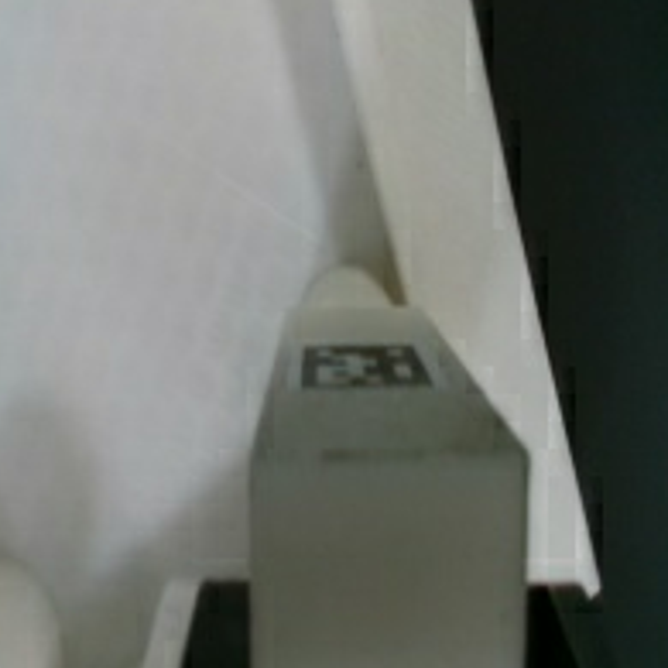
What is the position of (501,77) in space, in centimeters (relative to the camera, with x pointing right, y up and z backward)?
(4.7, 4.0, -15.0)

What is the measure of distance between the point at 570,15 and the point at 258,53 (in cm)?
8.6

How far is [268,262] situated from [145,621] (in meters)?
0.075

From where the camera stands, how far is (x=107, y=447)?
0.531 feet

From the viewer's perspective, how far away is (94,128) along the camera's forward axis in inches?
5.95

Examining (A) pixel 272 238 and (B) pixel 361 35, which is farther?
(A) pixel 272 238

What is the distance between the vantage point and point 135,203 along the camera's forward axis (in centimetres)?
15.4

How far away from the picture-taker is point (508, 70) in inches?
5.92

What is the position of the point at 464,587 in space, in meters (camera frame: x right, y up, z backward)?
(0.015, -0.016, -0.062)

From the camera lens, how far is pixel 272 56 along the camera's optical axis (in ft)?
0.490

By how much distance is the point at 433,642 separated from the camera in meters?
0.063

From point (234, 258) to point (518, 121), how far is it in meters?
0.083

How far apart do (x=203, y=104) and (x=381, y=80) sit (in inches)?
2.11

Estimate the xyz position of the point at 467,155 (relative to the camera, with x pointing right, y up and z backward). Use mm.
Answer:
(32, 24, -128)

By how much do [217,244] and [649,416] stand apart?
0.427 feet

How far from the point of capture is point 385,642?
63 mm

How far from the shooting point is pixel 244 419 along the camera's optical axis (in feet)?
0.528

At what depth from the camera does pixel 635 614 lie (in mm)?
168

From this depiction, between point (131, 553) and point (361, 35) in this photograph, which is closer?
point (361, 35)

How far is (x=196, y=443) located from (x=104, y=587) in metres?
0.039

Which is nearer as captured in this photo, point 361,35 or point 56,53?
point 361,35
